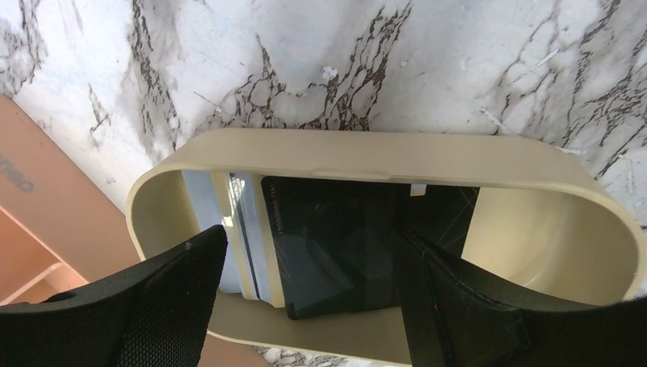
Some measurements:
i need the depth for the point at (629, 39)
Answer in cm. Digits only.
11
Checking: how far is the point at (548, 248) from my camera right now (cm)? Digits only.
16
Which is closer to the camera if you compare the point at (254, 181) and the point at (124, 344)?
point at (124, 344)
